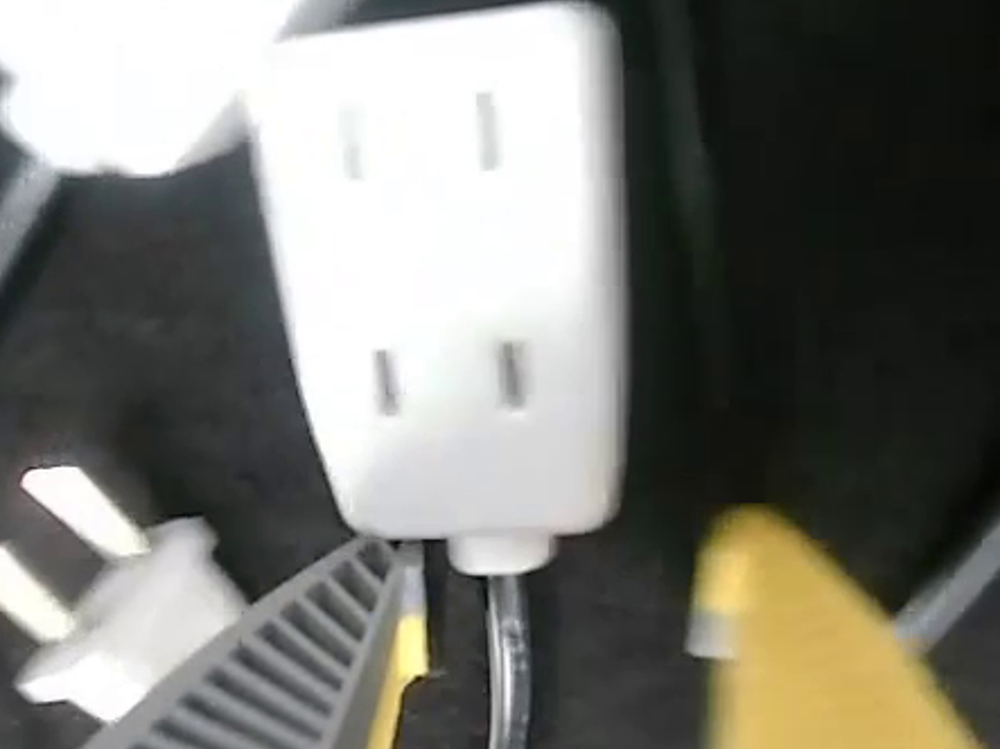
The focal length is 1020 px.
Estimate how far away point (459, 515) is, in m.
0.11
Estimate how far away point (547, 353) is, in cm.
10.3
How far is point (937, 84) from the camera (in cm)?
9.8
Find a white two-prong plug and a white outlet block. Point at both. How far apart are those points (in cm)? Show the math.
White two-prong plug: at (159, 598), depth: about 12.6 cm
White outlet block: at (439, 156), depth: about 9.8 cm
Gap in the image plane: about 6.0 cm
Depth gap = 12.6 - 9.8 = 2.8 cm
Total distance = sqrt(gap in the image plane^2 + depth gap^2) = sqrt(6.0^2 + 2.8^2) = 6.6 cm
